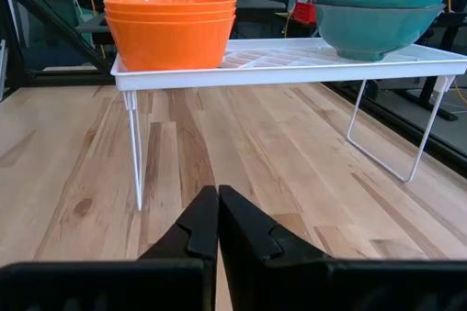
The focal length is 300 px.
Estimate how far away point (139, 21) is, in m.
0.24
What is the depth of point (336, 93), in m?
0.66
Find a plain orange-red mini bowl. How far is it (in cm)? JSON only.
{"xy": [197, 16], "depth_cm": 25.1}
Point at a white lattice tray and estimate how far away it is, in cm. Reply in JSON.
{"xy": [262, 69], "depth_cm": 26.7}
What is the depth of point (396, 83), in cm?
360.3
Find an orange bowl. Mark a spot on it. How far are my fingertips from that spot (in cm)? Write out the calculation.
Where the fingertips would meet: pixel (220, 198), depth ≈ 10.9 cm
Orange bowl: pixel (158, 45), depth ≈ 25.6 cm
Forward = object depth - fingertip depth = 25.6 - 10.9 = 14.7 cm
Right of the fingertips ≈ -3.9 cm
Down from the fingertips ≈ -10.7 cm
Total distance = √(forward² + right² + down²) = √(14.7² + (-3.9)² + (-10.7)²) = 18.6 cm
